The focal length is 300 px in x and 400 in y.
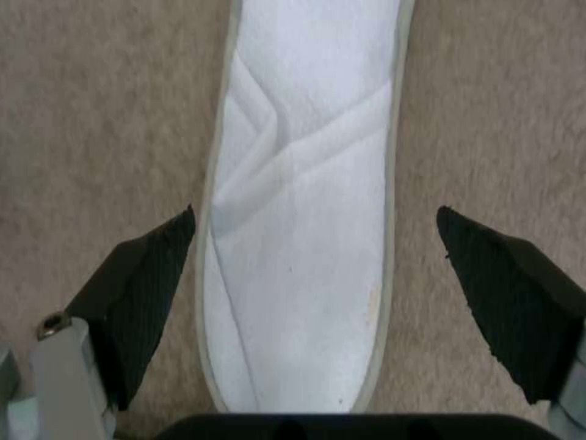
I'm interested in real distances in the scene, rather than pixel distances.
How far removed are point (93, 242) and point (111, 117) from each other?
0.205 feet

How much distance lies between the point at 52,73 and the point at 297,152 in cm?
15.5

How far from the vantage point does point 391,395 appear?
179 mm

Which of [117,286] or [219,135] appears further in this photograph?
[219,135]

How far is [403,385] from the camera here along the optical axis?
17.8cm

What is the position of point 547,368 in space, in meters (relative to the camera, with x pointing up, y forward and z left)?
(-0.028, 0.072, -0.064)

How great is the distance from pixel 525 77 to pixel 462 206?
0.05 m

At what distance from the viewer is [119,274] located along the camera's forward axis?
0.263 ft

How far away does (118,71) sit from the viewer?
0.17 metres

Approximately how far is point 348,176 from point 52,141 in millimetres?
185

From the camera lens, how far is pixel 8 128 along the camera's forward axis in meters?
0.18

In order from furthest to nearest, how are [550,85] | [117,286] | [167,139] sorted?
[167,139] → [550,85] → [117,286]

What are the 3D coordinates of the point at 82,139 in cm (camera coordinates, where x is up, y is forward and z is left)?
(3.8, 18.1, 13.1)

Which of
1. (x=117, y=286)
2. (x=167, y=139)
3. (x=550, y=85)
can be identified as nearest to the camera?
(x=117, y=286)

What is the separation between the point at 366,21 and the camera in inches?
5.83

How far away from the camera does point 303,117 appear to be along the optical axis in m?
0.15

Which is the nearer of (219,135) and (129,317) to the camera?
(129,317)

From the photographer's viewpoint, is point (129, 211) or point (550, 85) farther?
point (129, 211)

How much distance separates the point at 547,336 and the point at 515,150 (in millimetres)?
103

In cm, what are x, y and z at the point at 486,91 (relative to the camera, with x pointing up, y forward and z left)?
(5.0, 14.9, -9.9)

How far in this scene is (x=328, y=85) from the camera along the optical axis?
0.501 feet

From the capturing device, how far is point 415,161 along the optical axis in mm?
162

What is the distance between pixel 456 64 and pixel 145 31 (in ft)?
0.57
